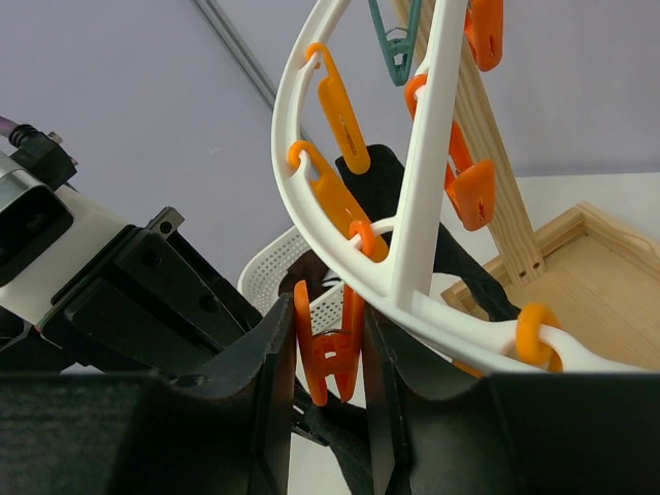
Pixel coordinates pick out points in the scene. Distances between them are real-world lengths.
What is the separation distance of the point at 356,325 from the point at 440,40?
0.103 meters

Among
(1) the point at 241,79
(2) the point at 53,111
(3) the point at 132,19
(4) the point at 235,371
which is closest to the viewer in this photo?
(4) the point at 235,371

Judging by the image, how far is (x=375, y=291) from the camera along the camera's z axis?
10.7 centimetres

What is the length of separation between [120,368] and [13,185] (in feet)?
0.298

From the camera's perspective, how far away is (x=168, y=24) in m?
0.752

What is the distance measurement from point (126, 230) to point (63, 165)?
40 millimetres

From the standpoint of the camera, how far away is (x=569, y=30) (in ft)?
1.654

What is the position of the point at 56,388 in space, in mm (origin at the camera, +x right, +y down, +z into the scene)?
(-23, 11, 34)

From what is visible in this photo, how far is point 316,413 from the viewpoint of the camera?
0.173 meters

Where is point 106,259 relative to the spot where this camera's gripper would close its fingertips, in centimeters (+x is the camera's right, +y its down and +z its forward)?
(-9.7, -1.6, 2.5)

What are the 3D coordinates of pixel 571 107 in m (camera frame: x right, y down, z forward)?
(0.346, -0.210, 0.582)

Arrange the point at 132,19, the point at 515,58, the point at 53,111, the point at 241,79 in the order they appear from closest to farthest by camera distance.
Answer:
the point at 515,58
the point at 53,111
the point at 132,19
the point at 241,79

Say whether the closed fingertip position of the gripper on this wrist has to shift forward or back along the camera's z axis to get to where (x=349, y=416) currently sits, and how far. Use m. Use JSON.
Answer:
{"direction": "forward", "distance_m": 0.023}

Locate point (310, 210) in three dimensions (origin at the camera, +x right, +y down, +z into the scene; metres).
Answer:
(-0.008, -0.014, 0.139)

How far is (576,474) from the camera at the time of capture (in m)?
0.029

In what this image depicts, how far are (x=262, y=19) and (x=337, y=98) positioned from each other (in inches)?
25.89

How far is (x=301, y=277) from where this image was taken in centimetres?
79.1

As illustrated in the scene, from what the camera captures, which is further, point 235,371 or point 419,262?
point 419,262

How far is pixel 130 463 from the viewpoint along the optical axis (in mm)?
34

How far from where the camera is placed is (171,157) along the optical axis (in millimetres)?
784

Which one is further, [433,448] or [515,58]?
[515,58]

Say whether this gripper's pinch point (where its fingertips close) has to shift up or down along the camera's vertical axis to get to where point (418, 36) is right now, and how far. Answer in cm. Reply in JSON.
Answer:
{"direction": "up", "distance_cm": 20.5}

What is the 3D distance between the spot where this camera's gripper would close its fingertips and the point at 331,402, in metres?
0.050

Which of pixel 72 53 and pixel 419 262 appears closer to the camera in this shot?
pixel 419 262

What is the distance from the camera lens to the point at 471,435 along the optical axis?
0.123 feet

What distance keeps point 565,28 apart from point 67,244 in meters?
0.595

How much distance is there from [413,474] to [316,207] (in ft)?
0.307
